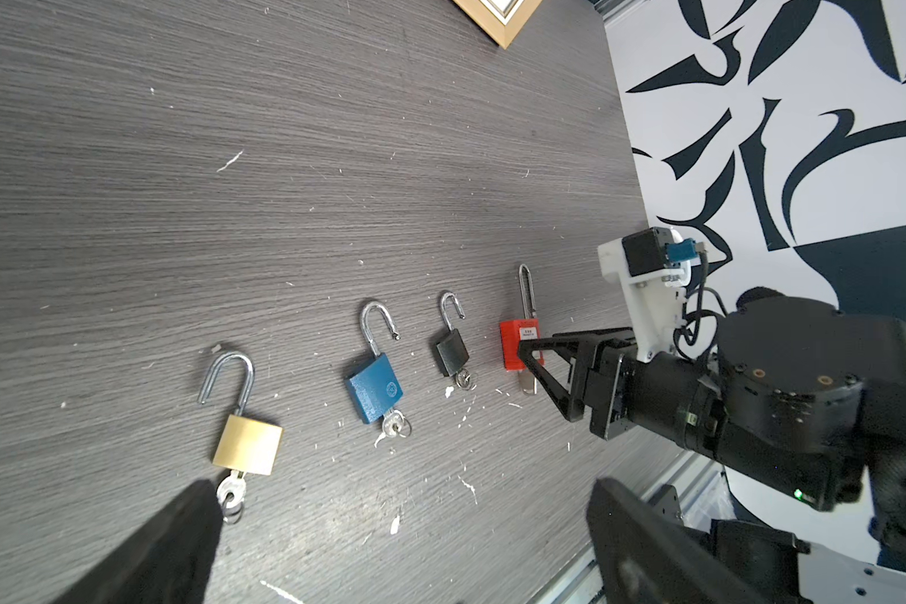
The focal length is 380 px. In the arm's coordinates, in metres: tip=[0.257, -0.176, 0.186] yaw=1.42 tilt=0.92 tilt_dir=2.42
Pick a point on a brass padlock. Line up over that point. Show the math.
Brass padlock: at (247, 448)
Spot straight below the gripper: (232, 444)
Error right in the picture ~ 0.009 m
Error up in the picture ~ -0.003 m
Picture right, in the arm's axes = (cos(yaw), sin(yaw)) = (cos(1.42), sin(1.42)) = (0.150, 0.989)
Picture up, in the arm's axes = (-sin(yaw), cos(yaw)) = (-0.989, 0.150)
Move = error right * picture right + error up * picture up = 0.009 * (0.150, 0.989) + (-0.003) * (-0.989, 0.150) = (0.004, 0.008) m
Target = tip + move = (0.257, -0.176) + (0.004, 0.008) = (0.261, -0.168) m
Length of the move = sqrt(0.004**2 + 0.008**2) = 0.009 m
Lined up before the move (within 0.02 m)? 0.009 < 0.02, so yes
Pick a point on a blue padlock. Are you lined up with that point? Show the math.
Blue padlock: at (373, 384)
Spot straight below the gripper: (232, 444)
Error right in the picture ~ 0.092 m
Error up in the picture ~ 0.033 m
Picture right, in the arm's axes = (cos(yaw), sin(yaw)) = (cos(1.42), sin(1.42)) = (0.150, 0.989)
Picture up, in the arm's axes = (-sin(yaw), cos(yaw)) = (-0.989, 0.150)
Move = error right * picture right + error up * picture up = 0.092 * (0.150, 0.989) + 0.033 * (-0.989, 0.150) = (-0.019, 0.096) m
Target = tip + move = (0.257, -0.176) + (-0.019, 0.096) = (0.238, -0.080) m
Length of the move = sqrt((-0.019)**2 + 0.096**2) = 0.098 m
Lined up (within 0.02 m)? 0.098 >= 0.02, so no
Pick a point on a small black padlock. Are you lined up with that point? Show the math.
Small black padlock: at (453, 355)
Spot straight below the gripper: (232, 444)
Error right in the picture ~ 0.174 m
Error up in the picture ~ 0.057 m
Picture right, in the arm's axes = (cos(yaw), sin(yaw)) = (cos(1.42), sin(1.42)) = (0.150, 0.989)
Picture up, in the arm's axes = (-sin(yaw), cos(yaw)) = (-0.989, 0.150)
Move = error right * picture right + error up * picture up = 0.174 * (0.150, 0.989) + 0.057 * (-0.989, 0.150) = (-0.030, 0.181) m
Target = tip + move = (0.257, -0.176) + (-0.030, 0.181) = (0.227, 0.005) m
Length of the move = sqrt((-0.030)**2 + 0.181**2) = 0.183 m
Lined up (within 0.02 m)? 0.183 >= 0.02, so no
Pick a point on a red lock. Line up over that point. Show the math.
Red lock: at (522, 329)
Spot straight below the gripper: (232, 444)
Error right in the picture ~ 0.261 m
Error up in the picture ~ 0.084 m
Picture right, in the arm's axes = (cos(yaw), sin(yaw)) = (cos(1.42), sin(1.42)) = (0.150, 0.989)
Picture up, in the arm's axes = (-sin(yaw), cos(yaw)) = (-0.989, 0.150)
Move = error right * picture right + error up * picture up = 0.261 * (0.150, 0.989) + 0.084 * (-0.989, 0.150) = (-0.044, 0.271) m
Target = tip + move = (0.257, -0.176) + (-0.044, 0.271) = (0.213, 0.095) m
Length of the move = sqrt((-0.044)**2 + 0.271**2) = 0.275 m
Lined up before the move (within 0.02 m)? 0.275 >= 0.02, so no
